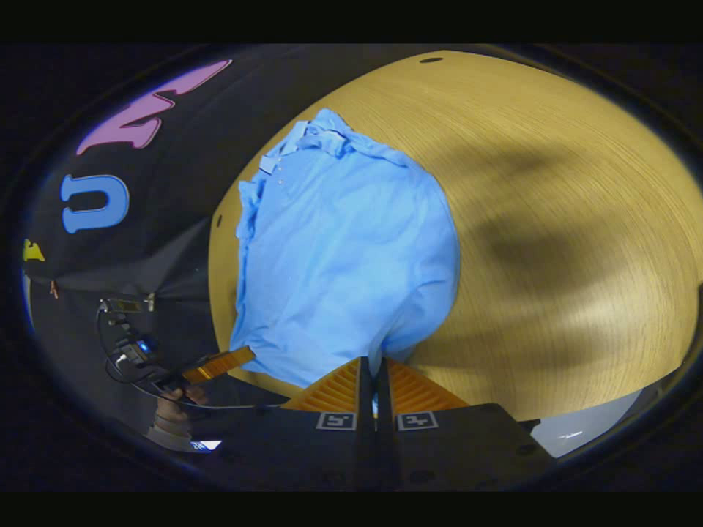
Q1. Between point (302,255) and point (379,368), what's the distance? [cm] Roughly is fine.
A1. Roughly 20 cm in a straight line.

Q2. For point (302,255) and point (233,214), whose distance to the camera is larger?
A2. My answer is point (233,214).

Q3. Determine whether point (520,249) is positioned farther from the camera than point (347,171).
A3. No

